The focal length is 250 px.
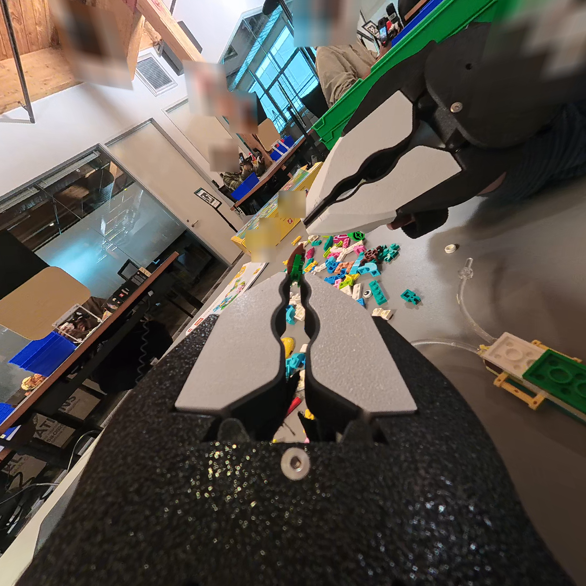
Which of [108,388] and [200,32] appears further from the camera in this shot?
[200,32]

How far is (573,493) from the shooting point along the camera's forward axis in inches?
3.41

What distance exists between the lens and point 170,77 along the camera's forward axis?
4.067 meters

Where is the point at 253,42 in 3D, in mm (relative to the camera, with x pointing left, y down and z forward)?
(679, -4327, 4254)

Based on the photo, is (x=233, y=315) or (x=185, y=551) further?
(x=233, y=315)

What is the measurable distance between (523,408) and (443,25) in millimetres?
399

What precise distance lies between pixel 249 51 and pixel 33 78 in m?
3.240

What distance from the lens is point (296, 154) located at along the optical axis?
8.913ft

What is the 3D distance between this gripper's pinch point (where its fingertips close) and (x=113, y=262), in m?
4.028

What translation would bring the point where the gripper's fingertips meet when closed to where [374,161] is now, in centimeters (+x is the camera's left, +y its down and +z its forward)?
(-4.9, -7.1, 0.6)

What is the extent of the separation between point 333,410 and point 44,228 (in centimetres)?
421.6

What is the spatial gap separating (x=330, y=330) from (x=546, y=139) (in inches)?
7.32

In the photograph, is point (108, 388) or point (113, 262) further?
point (113, 262)

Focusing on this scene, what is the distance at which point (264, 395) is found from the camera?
0.223 ft

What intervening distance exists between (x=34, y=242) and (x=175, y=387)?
413.8 cm

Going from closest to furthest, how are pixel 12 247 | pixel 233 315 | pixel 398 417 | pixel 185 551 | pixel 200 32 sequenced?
1. pixel 185 551
2. pixel 398 417
3. pixel 233 315
4. pixel 12 247
5. pixel 200 32

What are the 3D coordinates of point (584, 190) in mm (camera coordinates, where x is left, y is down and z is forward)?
(-190, -67, 160)

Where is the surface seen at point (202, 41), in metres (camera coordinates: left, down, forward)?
(1.457, -4.043, 3.959)

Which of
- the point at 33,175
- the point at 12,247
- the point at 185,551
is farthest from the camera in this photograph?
the point at 33,175

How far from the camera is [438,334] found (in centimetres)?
16.1

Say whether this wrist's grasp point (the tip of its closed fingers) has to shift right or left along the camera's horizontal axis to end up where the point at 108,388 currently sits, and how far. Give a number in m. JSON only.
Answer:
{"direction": "left", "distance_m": 1.096}

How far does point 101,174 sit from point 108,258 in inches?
46.49

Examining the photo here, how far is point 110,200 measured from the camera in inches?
134.29

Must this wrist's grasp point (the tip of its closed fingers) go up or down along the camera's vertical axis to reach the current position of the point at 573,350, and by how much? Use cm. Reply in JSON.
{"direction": "down", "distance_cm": 3.5}

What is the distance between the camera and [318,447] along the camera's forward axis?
52 millimetres

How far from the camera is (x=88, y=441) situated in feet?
7.755

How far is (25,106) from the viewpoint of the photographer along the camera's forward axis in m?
2.835
